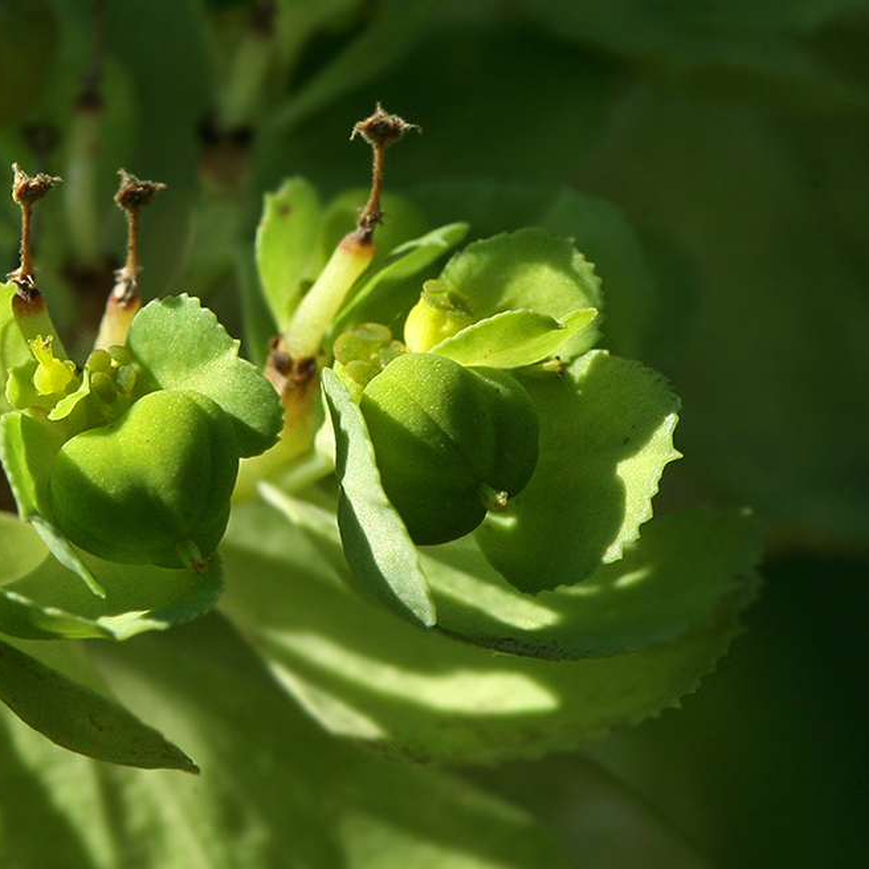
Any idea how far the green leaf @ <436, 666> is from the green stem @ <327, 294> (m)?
0.010
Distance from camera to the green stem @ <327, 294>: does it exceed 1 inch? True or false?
true
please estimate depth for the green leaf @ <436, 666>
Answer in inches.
2.3
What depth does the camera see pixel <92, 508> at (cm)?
4.7
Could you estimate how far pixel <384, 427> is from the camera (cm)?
4.8
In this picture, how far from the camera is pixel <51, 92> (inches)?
2.6
